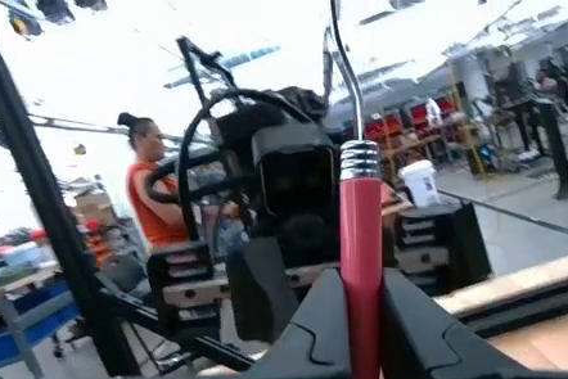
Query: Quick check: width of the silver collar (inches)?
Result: 0.4 in
